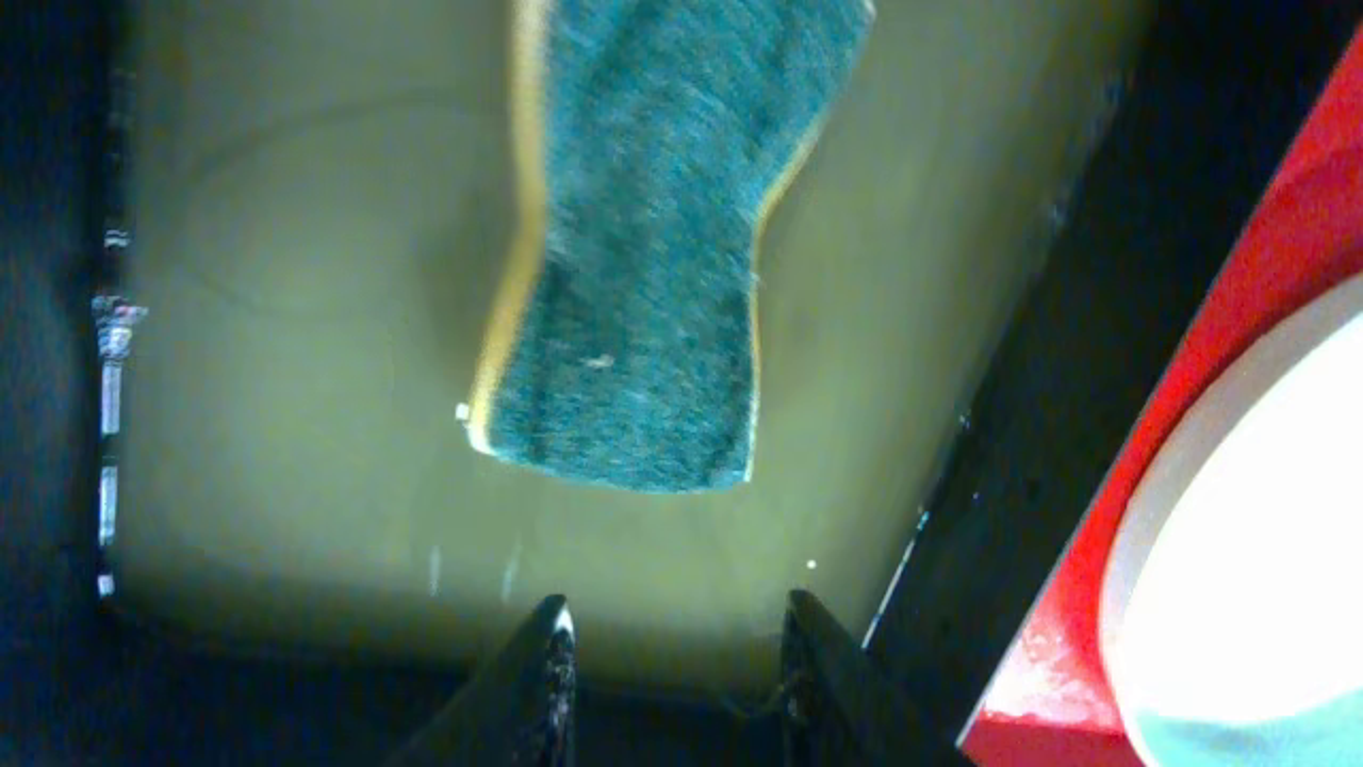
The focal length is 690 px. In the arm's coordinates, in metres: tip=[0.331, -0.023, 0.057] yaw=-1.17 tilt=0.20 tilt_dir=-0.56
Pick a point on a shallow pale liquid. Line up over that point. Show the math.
Shallow pale liquid: pixel (329, 531)
Spot straight below the gripper: (647, 497)
Gap right in the picture ≈ -0.068 m
Gap up in the picture ≈ -0.018 m
Picture right, in the arm's axes = (cos(yaw), sin(yaw)) = (cos(-1.17), sin(-1.17)) = (0.390, -0.921)
Picture up, in the arm's axes = (-sin(yaw), cos(yaw)) = (0.921, 0.390)
Move = gap right × picture right + gap up × picture up = -0.068 × (0.390, -0.921) + (-0.018) × (0.921, 0.390) = (-0.043, 0.056) m
New position = tip + move = (0.331, -0.023) + (-0.043, 0.056) = (0.288, 0.033) m
Distance to move = √((-0.043)² + 0.056²) = 0.071 m
Lined up before moving (within 0.02 m)? 0.071 ≥ 0.02, so no
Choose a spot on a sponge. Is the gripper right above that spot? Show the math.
Sponge: pixel (674, 92)
Spot straight below the gripper: (647, 497)
Gap right in the picture ≈ 0.004 m
Gap up in the picture ≈ 0.070 m
Picture right, in the arm's axes = (cos(yaw), sin(yaw)) = (cos(-1.17), sin(-1.17)) = (0.390, -0.921)
Picture up, in the arm's axes = (-sin(yaw), cos(yaw)) = (0.921, 0.390)
Move = gap right × picture right + gap up × picture up = 0.004 × (0.390, -0.921) + 0.070 × (0.921, 0.390) = (0.066, 0.024) m
New position = tip + move = (0.331, -0.023) + (0.066, 0.024) = (0.397, 0.001) m
Distance to move = √(0.066² + 0.024²) = 0.070 m
Lined up (within 0.02 m)? 0.070 ≥ 0.02, so no
